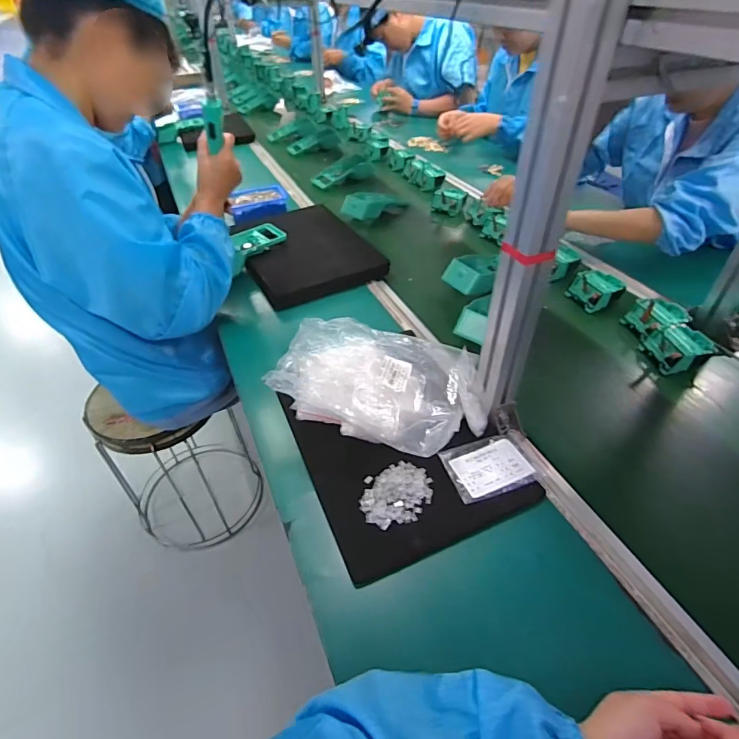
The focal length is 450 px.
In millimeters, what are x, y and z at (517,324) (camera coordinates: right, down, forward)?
(169, -51, 510)

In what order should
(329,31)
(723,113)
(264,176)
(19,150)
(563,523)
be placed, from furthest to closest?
(329,31)
(264,176)
(723,113)
(19,150)
(563,523)

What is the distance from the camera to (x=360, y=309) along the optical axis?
85.2 cm

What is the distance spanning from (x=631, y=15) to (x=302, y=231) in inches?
28.68

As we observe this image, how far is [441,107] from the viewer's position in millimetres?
1747

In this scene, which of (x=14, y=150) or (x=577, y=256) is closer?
(x=14, y=150)

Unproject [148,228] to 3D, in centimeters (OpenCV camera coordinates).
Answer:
(-34.4, -22.0, 69.8)

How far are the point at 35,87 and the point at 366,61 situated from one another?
2.063 meters

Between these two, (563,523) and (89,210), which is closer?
(563,523)

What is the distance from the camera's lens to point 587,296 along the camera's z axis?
0.818 metres

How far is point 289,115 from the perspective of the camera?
82.34 inches

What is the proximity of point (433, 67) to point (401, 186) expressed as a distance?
2.580 feet

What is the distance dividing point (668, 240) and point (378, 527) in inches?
29.91

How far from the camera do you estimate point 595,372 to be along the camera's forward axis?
2.447 ft

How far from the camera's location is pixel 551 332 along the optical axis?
808mm

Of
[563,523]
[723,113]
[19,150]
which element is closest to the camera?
[563,523]

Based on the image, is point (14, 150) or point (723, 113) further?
point (723, 113)

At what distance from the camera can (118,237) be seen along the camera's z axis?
665 mm

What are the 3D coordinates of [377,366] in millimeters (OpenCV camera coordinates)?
(11, -4, 612)

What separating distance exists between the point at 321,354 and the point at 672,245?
0.694 metres

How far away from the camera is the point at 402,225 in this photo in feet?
3.580

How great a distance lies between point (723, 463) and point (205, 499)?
1.178 m

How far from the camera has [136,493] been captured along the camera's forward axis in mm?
1319
